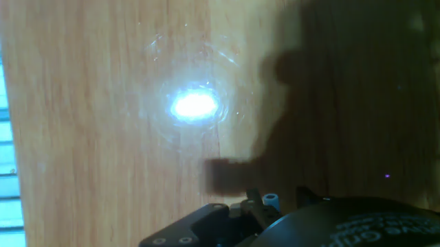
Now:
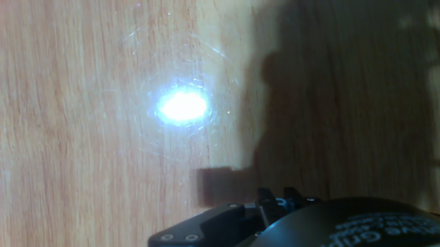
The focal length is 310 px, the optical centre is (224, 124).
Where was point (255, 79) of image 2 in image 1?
[262, 83]
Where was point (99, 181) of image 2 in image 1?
[122, 173]
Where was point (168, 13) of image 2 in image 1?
[185, 24]
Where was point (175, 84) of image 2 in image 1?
[190, 87]
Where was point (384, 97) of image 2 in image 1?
[380, 100]
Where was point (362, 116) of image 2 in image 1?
[359, 117]
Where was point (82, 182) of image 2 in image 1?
[108, 174]
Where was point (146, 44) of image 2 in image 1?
[165, 52]
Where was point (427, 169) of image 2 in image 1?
[420, 166]
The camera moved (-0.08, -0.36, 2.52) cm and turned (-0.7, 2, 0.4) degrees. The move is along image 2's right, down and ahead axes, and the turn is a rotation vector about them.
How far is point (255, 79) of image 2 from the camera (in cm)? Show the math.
Same point in image 1: (262, 83)
Lens distortion: small
With the camera's turn undone = (262, 83) rotated by (0.7, -2, -0.4) degrees = (251, 79)
Disparity in x = 251 - 255 = -4 px, too small to triangulate
Depth ≈ 21.8 cm
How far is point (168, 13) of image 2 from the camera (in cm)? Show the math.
Same point in image 1: (185, 24)
Lens distortion: small
With the camera's turn undone = (185, 24) rotated by (0.7, -2, -0.4) degrees = (173, 20)
Disparity in y = 20 - 13 = 7 px, too small to triangulate
Depth ≈ 21.2 cm
